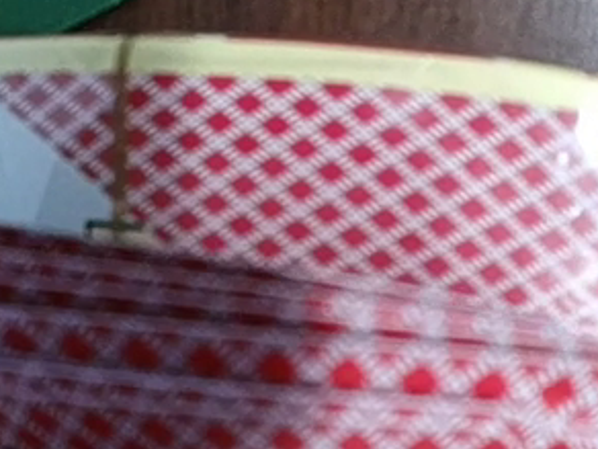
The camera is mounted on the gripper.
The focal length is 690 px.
<question>What's farther from the viewpoint: the surface at x=531, y=42 or the surface at x=99, y=370?</question>
<answer>surface at x=531, y=42</answer>
<question>What's the z-distance of the pink-backed playing cards @ x=236, y=429 from the camera, in cm? No need to be exact. Just the number.</question>
<answer>5</answer>
<question>Is the surface at x=584, y=48 in excess of 20 cm from the lens? Return a boolean.</question>
<answer>False</answer>
<question>Length of the straight line joining the surface at x=584, y=48 and the pink-backed playing cards @ x=236, y=429, in cm? No need to be exact. Just the number.</question>
<answer>6</answer>
<question>How much distance lies between the surface at x=531, y=42 and the surface at x=453, y=271, point to point, in cm? No need to be exact. Just the number.</question>
<answer>3</answer>
